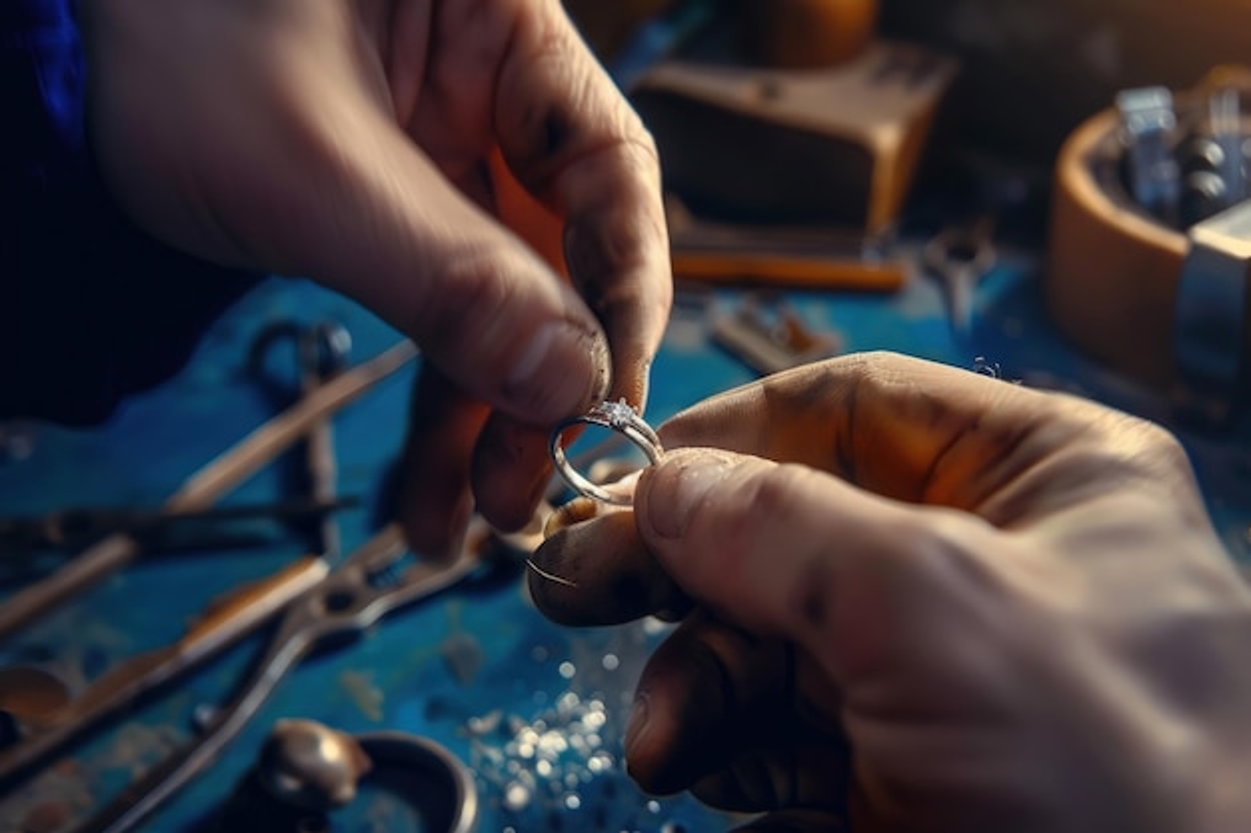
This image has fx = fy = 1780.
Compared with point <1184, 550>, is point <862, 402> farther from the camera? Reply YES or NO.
YES.
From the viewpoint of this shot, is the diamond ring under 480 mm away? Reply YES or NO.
YES.
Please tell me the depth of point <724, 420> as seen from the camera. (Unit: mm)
327 mm.
